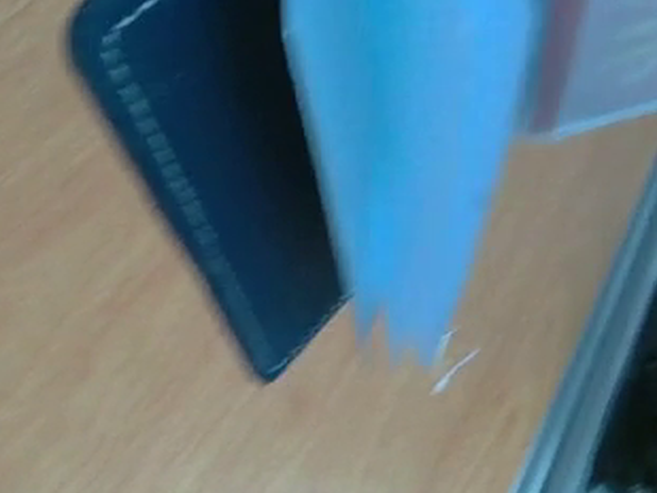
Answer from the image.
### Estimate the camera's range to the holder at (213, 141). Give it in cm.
10.3 cm

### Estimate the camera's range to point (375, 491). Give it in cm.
44.2 cm

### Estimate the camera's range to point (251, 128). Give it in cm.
10.9 cm

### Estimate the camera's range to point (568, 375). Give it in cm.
56.1 cm

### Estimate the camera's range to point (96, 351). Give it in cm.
38.2 cm

